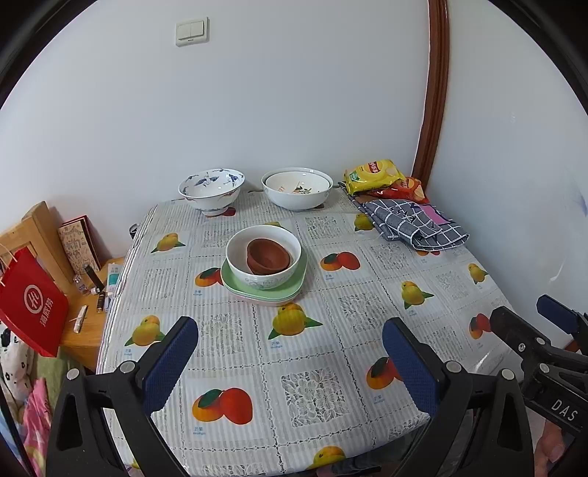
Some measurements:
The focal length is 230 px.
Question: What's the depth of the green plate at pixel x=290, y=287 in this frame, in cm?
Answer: 35.6 cm

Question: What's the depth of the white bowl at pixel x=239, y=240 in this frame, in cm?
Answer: 37.7 cm

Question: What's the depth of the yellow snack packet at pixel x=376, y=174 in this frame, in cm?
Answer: 61.2 cm

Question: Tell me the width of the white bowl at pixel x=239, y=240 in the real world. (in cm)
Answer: 12.1 cm

